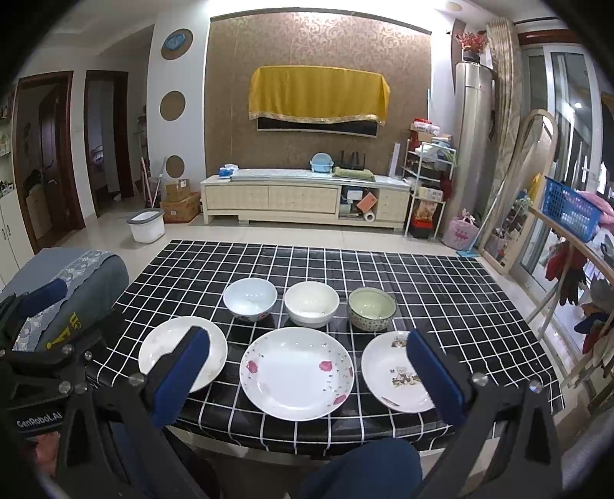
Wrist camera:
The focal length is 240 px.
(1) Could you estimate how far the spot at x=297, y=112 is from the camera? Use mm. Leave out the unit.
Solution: 1738
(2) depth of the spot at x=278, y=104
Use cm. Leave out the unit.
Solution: 169.4
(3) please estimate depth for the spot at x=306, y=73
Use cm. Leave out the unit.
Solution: 154.2
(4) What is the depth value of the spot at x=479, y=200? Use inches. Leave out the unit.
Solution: 68.5
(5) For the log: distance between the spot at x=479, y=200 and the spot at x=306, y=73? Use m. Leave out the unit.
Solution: 1.964
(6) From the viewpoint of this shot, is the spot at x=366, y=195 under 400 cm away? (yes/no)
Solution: Yes.
